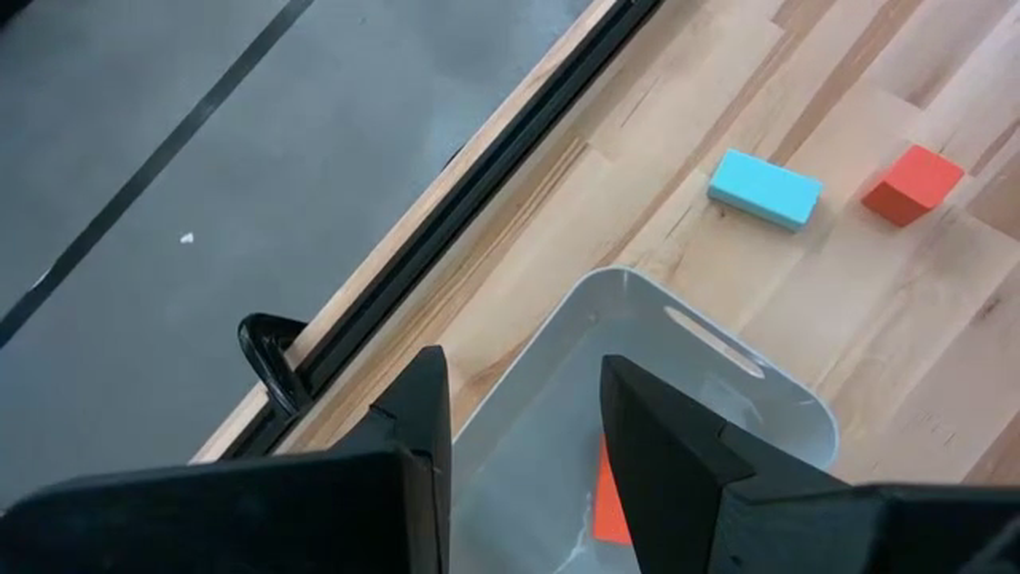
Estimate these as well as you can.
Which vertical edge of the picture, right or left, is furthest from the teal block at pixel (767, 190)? Left.
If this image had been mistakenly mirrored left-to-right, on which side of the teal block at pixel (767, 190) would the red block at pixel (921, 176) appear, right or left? Left.
